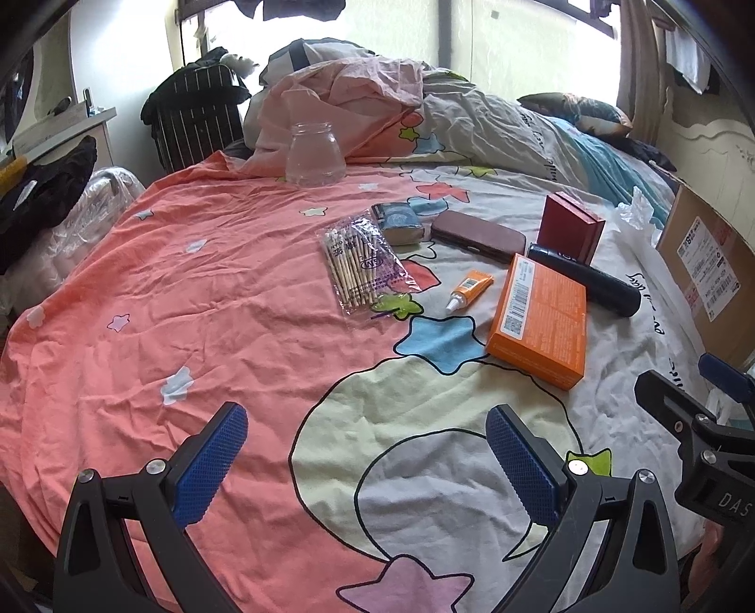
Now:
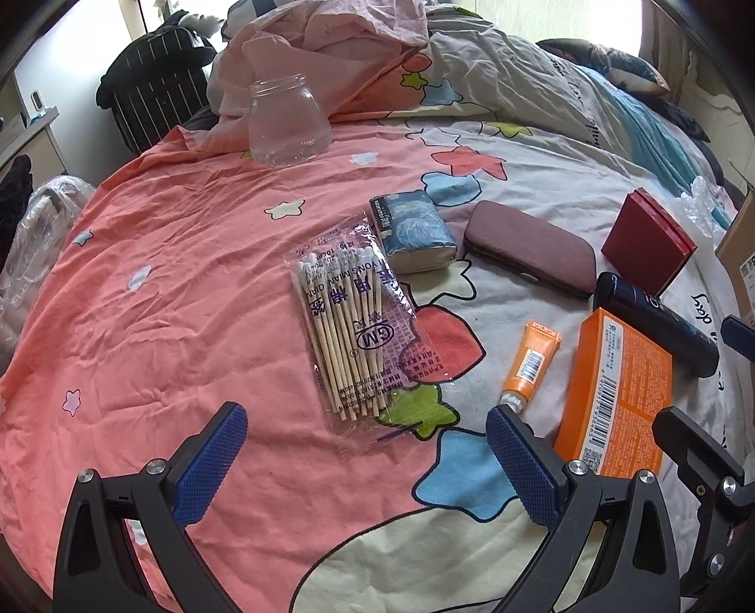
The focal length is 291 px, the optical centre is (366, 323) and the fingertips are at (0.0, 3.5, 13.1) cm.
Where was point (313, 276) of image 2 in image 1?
[335, 237]
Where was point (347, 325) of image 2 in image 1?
[355, 258]
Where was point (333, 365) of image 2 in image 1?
[345, 277]
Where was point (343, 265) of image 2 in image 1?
[354, 232]
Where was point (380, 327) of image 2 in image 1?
[375, 258]
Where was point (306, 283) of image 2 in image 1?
[330, 242]
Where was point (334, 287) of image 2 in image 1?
[348, 242]
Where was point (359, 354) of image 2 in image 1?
[362, 271]
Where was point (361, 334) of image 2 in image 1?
[364, 262]
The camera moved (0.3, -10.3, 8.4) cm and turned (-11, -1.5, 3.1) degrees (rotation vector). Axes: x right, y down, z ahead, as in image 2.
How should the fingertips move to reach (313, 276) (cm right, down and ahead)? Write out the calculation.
Same point in image 1: (335, 237)
Lens distortion: small
Corrected for the turn = (335, 237) rotated by (11, 1.5, -3.1) degrees = (334, 174)
Shift in y = 174 − 276 = -102 px
Pixels from centre = 174 − 323 = -149 px
Depth = (focal length × move down − pixels from centre × move ahead) ÷ shift = (291 × (-10.3) − (-149) × 8.4) ÷ (-102) = (-2997.3 − (-1251.6)) ÷ (-102) = -1745.7 ÷ (-102) = 17.1 cm
Right of the camera = (x − centre x) × depth ÷ focal length = (313 − 366) × 17.1 ÷ 291 = -3.1 cm
Down from the camera = (y − centre y) × depth ÷ focal length = (276 − 323) × 17.1 ÷ 291 = -2.8 cm
Offset = (right, down, depth) − fingertips = (-3.1, -2.8, 17.1) − (0.0, 3.5, 13.1) = (-3.1, -6.3, 4.0) cm
Between the fingers? no
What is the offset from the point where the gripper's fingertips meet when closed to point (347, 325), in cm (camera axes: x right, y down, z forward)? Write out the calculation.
Same point in image 1: (355, 258)
Lens distortion: small
Corrected for the turn = (355, 258) rotated by (11, 1.5, -3.1) degrees = (357, 197)
Shift in y = 197 − 325 = -128 px
Pixels from centre = 197 − 323 = -126 px
Depth = (focal length × move down − pixels from centre × move ahead) ÷ shift = (291 × (-10.3) − (-126) × 8.4) ÷ (-128) = (-2997.3 − (-1058.4)) ÷ (-128) = -1938.9 ÷ (-128) = 15.1 cm
Right of the camera = (x − centre x) × depth ÷ focal length = (347 − 366) × 15.1 ÷ 291 = -1.0 cm
Down from the camera = (y − centre y) × depth ÷ focal length = (325 − 323) × 15.1 ÷ 291 = 0.1 cm
Offset = (right, down, depth) − fingertips = (-1.0, 0.1, 15.1) − (0.0, 3.5, 13.1) = (-1.0, -3.4, 2.0) cm
Between the fingers? no
